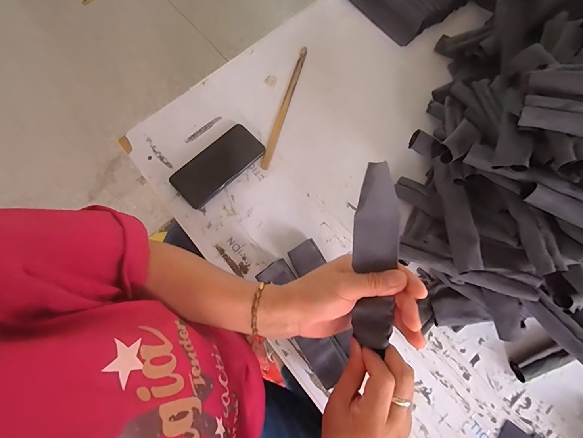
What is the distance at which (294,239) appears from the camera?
0.525 meters

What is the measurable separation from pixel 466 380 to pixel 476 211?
24.7 cm

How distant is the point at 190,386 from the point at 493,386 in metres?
0.444

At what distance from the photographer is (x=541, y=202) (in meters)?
0.381

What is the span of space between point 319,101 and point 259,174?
187 millimetres

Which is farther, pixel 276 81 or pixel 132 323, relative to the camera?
pixel 276 81

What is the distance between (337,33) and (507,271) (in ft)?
1.714

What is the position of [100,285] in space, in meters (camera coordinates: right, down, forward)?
(-0.175, 0.060, 0.282)

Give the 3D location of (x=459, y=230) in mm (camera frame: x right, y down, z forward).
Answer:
(234, 15, 446)

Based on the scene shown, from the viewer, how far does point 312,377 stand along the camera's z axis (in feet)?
1.570

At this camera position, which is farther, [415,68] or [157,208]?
[157,208]

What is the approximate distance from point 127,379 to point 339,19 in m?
0.698

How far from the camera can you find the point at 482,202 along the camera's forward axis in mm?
454

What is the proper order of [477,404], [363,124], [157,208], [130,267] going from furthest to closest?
[157,208], [363,124], [477,404], [130,267]

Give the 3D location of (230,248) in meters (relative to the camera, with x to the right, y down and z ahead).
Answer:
(-0.104, 0.048, 0.519)

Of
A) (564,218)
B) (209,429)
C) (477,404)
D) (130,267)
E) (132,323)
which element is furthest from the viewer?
(477,404)

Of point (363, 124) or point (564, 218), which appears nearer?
point (564, 218)

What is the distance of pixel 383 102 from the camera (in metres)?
0.589

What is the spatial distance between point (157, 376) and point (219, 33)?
209.6 centimetres

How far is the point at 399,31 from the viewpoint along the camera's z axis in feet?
2.000

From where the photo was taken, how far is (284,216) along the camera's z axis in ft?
1.754

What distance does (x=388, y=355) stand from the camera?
301 mm

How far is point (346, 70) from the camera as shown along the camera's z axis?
601 mm
